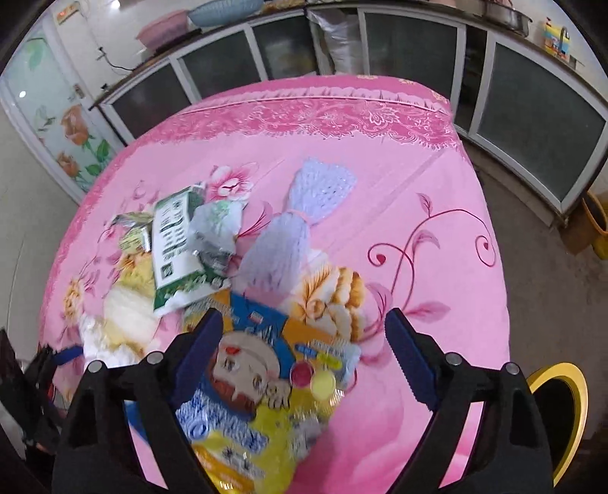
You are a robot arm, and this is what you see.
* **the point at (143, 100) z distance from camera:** 34.1 inches
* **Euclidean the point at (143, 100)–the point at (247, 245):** 51.9 inches
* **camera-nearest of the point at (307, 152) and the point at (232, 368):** The point at (232, 368)
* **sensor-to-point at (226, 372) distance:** 6.6 inches
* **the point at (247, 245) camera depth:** 9.2 inches
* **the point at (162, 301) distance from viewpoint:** 7.8 inches
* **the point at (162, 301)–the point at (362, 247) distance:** 8.0 inches
